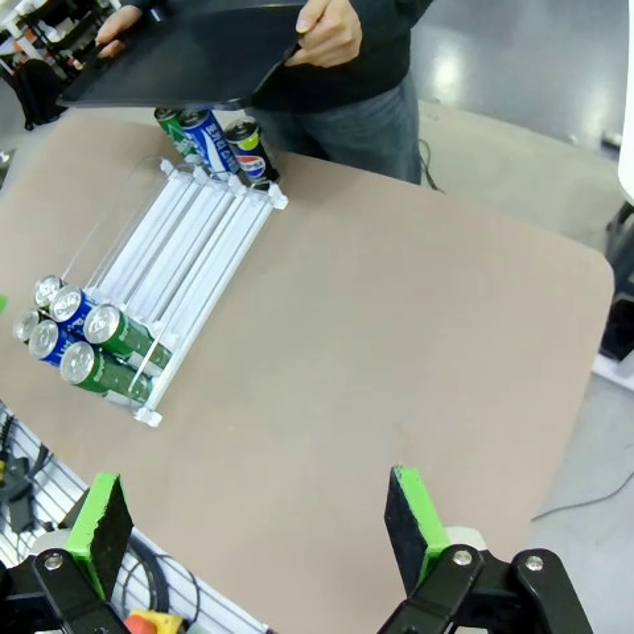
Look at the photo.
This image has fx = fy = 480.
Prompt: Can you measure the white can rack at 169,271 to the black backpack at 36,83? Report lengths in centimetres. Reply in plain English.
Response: Just about 265.8 cm.

